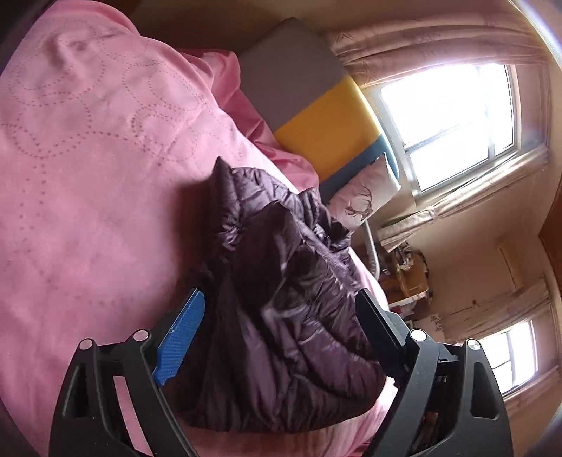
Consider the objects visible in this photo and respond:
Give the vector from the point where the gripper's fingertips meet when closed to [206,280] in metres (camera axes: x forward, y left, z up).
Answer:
(0.039, 0.062, -0.001)

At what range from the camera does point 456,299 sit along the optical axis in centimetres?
240.5

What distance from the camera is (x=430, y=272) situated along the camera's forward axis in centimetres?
265.2

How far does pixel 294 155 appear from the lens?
2.998ft

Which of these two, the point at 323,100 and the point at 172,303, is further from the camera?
the point at 323,100

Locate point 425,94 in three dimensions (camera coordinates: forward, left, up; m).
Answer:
(1.077, -1.069, 1.053)

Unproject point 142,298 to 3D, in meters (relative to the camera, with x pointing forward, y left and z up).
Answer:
(0.131, 0.101, -0.045)

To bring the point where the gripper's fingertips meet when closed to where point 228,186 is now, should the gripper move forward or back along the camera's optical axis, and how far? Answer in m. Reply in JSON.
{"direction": "forward", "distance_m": 0.085}

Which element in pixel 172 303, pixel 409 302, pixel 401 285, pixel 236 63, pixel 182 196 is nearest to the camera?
pixel 172 303

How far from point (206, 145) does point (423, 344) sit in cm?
31.0

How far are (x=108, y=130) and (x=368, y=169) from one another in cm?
116.3

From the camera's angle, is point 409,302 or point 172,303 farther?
point 409,302

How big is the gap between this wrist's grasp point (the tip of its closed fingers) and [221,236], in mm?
84

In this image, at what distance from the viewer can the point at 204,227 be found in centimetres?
21.1

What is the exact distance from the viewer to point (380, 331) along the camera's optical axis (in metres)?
0.084

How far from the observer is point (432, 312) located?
266.3 cm

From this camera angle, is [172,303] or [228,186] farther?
[228,186]

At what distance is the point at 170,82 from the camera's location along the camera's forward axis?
0.794ft

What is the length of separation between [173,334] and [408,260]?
2.724m

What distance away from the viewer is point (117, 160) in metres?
0.150

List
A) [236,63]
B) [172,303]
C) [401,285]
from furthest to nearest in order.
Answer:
[401,285]
[236,63]
[172,303]

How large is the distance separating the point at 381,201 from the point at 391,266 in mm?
1280

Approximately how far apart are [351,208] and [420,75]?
117.7cm

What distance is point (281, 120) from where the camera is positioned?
0.886 metres

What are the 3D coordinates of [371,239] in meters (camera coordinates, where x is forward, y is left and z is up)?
(1.247, -0.551, -0.014)

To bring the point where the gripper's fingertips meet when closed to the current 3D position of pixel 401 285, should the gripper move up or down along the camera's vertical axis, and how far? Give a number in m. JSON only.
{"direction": "down", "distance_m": 0.456}

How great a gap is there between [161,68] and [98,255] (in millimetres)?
316
